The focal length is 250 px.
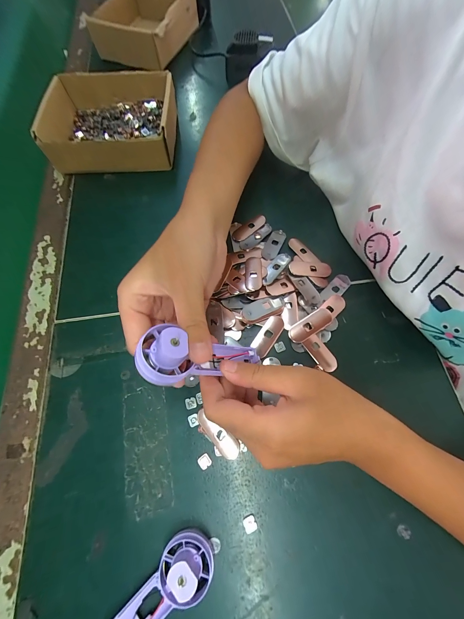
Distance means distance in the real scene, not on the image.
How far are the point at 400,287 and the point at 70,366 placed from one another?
13.52 inches

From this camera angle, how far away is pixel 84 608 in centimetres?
18.9

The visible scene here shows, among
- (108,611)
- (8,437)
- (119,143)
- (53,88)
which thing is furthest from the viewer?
(53,88)

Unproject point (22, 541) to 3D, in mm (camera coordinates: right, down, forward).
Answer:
(-175, 195, 208)

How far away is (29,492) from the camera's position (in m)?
0.219

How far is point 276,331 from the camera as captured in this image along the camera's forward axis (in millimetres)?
262

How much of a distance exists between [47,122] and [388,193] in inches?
16.82

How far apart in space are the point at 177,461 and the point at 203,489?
32mm

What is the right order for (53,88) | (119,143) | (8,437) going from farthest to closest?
(53,88) → (119,143) → (8,437)

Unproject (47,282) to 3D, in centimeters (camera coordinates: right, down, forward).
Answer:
(-21.8, -3.2, 29.4)

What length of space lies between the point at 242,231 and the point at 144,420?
238 millimetres

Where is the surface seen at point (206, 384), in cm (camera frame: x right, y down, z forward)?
(-1.8, 5.4, 17.7)

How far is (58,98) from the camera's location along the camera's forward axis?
13.87 inches

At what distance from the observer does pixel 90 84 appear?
37.7 cm

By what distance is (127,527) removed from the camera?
0.677 feet

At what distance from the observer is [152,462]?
224 millimetres

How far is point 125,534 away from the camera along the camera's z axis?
0.670 feet

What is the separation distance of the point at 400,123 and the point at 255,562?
1.209 ft

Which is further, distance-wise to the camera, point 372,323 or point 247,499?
point 372,323

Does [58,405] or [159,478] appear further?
[58,405]

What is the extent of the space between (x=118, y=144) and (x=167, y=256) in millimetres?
232

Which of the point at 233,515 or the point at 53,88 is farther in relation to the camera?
the point at 53,88

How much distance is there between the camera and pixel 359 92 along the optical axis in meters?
0.213
